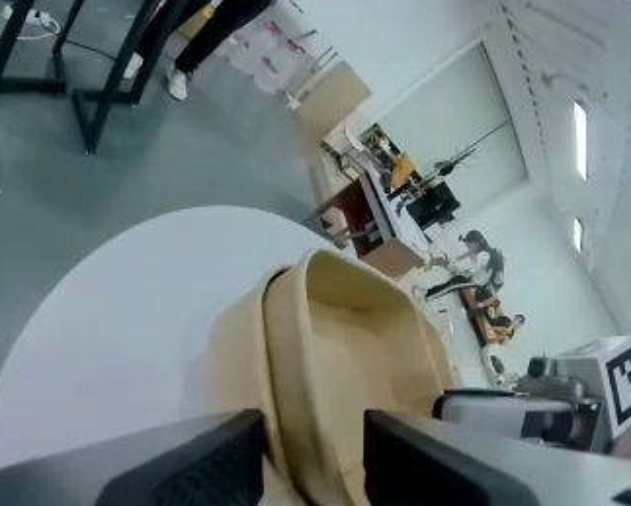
how much farther is pixel (258, 204) compared to pixel (139, 131)
Roughly is fine. -> About 0.4 metres
how much farther is pixel (364, 131) compared to pixel (249, 202)
Roughly is fine. -> About 2.2 metres
how much farther is pixel (368, 143) compared to pixel (227, 286)
Roughly is fine. -> About 3.5 metres
Compute the norm of the vector from pixel (368, 143) to pixel (139, 131). Roughly is fine. -> About 3.1 metres
Give the 3D distance separating pixel (395, 395) and pixel (249, 202). Roughly is fine. -> About 1.4 metres
Please verify whether the lens is less than 0.097 metres from pixel (395, 395). Return a boolean. -> False
